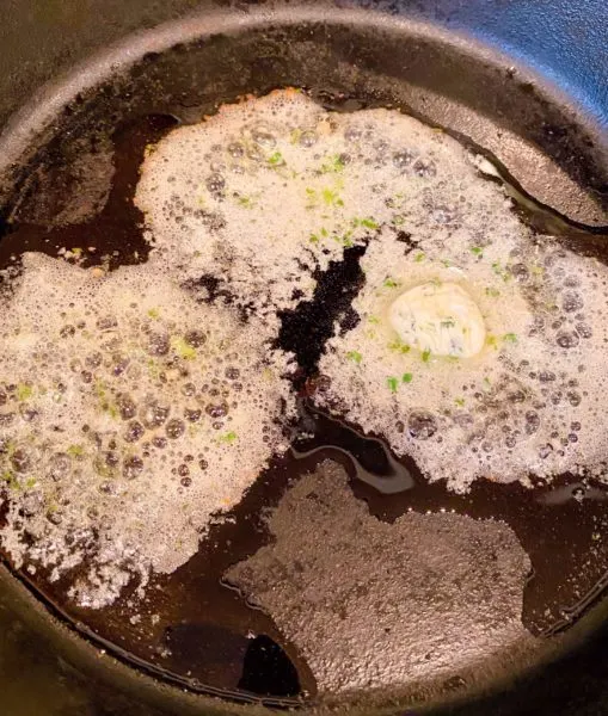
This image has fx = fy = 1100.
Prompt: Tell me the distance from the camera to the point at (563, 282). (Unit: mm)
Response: 359 mm.

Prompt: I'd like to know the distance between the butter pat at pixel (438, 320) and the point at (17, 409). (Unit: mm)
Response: 136 mm.

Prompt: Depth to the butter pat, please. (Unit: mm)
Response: 344 mm.

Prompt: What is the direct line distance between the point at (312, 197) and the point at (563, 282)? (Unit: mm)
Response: 87 mm.

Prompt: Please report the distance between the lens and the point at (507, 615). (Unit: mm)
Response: 350 mm.

